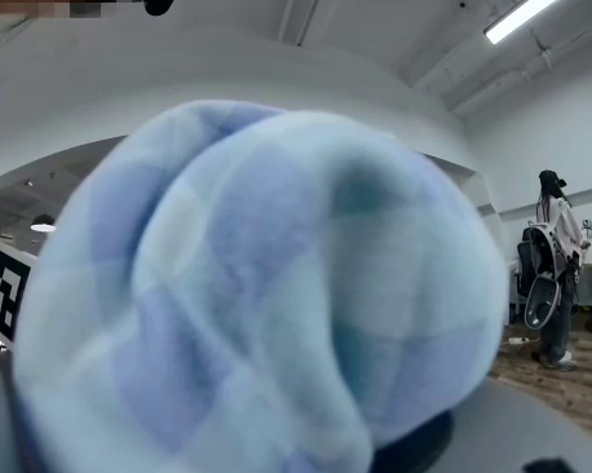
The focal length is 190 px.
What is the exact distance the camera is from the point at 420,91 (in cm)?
200.3

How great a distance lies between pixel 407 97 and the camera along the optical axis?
6.265ft

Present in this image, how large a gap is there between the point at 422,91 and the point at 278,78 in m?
1.967

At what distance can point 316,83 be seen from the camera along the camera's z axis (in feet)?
5.046

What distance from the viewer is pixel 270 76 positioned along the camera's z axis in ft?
4.672

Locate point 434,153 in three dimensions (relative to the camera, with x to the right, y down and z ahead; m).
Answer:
(1.530, -0.953, 1.826)

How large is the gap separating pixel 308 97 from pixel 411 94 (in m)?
1.530

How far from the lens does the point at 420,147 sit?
176.1 cm

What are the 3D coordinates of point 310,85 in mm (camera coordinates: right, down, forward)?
(127, -1340, 1514)

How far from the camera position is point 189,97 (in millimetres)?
1190

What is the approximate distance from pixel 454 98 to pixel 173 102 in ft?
11.092

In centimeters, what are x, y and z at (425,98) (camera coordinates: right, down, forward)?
(170.4, -186.9, 204.0)

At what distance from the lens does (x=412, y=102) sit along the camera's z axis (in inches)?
75.68

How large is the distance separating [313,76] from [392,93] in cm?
97.1

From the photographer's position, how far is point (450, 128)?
6.865 feet

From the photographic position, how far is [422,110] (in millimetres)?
1949
